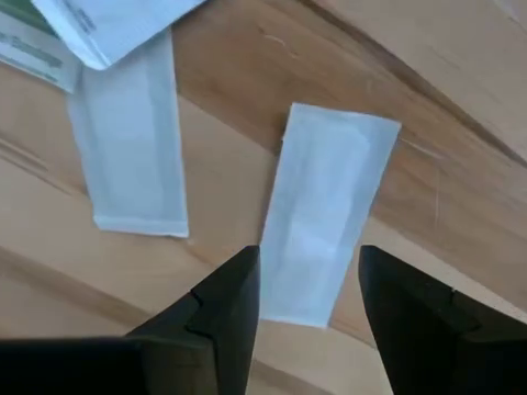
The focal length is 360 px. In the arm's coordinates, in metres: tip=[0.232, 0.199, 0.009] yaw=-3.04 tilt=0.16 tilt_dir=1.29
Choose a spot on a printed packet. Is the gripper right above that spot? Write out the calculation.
Printed packet: pixel (103, 26)
Going straight down, the gripper lands at: (313, 205)
Offset right in the picture ≈ -0.063 m
Offset up in the picture ≈ 0.064 m
Picture right, in the arm's axes = (cos(yaw), sin(yaw)) = (cos(-3.04), sin(-3.04)) = (-0.995, -0.101)
Picture up, in the arm's axes = (-sin(yaw), cos(yaw)) = (0.101, -0.995)
Move = offset right × picture right + offset up × picture up = -0.063 × (-0.995, -0.101) + 0.064 × (0.101, -0.995) = (0.069, -0.057) m
Goal = tip + move = (0.232, 0.199) + (0.069, -0.057) = (0.301, 0.142) m
Distance to move = √(0.069² + (-0.057)²) = 0.089 m
Lined up (within 0.02 m)? 0.089 ≥ 0.02, so no
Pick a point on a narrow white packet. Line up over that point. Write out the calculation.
Narrow white packet: pixel (321, 214)
Going straight down, the gripper lands at: (313, 205)
Offset right in the picture ≈ 0.003 m
Offset up in the picture ≈ -0.003 m
Picture right, in the arm's axes = (cos(yaw), sin(yaw)) = (cos(-3.04), sin(-3.04)) = (-0.995, -0.101)
Picture up, in the arm's axes = (-sin(yaw), cos(yaw)) = (0.101, -0.995)
Move = offset right × picture right + offset up × picture up = 0.003 × (-0.995, -0.101) + (-0.003) × (0.101, -0.995) = (-0.003, 0.003) m
Goal = tip + move = (0.232, 0.199) + (-0.003, 0.003) = (0.229, 0.202) m
Distance to move = √((-0.003)² + 0.003²) = 0.004 m
Lined up before the move (within 0.02 m)? 0.004 < 0.02, so yes
